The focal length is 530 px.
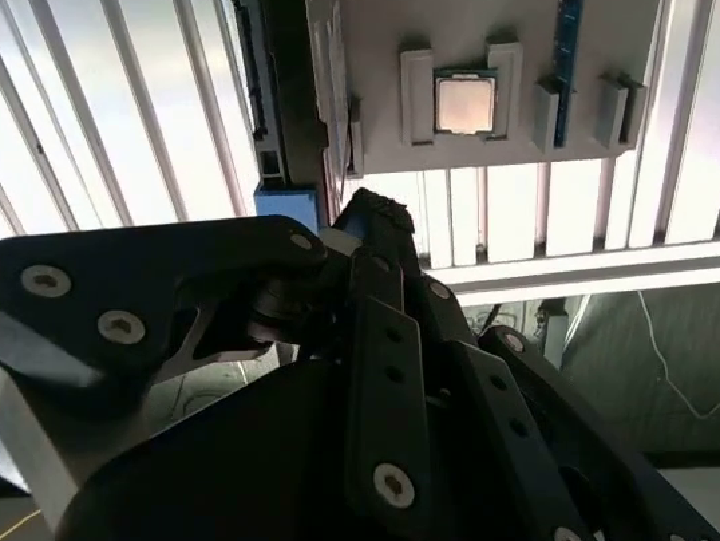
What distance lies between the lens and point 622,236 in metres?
0.366

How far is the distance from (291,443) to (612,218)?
1.122 feet

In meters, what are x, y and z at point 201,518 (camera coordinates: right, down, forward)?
(-0.017, 0.027, 0.058)

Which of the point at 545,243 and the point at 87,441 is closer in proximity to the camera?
the point at 87,441

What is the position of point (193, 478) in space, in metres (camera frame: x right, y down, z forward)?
(-0.019, 0.024, 0.061)

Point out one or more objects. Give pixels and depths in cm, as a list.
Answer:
- disk [268, 70]: 15.5 cm
- square silver CPU chip [465, 106]: 29.7 cm

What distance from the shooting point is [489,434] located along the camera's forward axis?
3.22 inches

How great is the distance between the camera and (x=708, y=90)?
31.1 cm

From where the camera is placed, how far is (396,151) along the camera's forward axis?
12.64 inches

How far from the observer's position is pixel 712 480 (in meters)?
1.779

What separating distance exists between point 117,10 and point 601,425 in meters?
0.311

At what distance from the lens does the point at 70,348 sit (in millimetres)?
65

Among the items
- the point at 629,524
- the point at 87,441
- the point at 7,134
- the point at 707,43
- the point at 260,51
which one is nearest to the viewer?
the point at 87,441

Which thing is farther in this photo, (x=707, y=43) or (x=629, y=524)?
(x=707, y=43)

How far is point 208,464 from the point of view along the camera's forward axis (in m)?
0.064

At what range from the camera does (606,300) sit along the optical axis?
4.712 ft

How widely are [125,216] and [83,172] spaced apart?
0.039 m

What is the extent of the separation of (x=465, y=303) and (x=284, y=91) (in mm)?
268
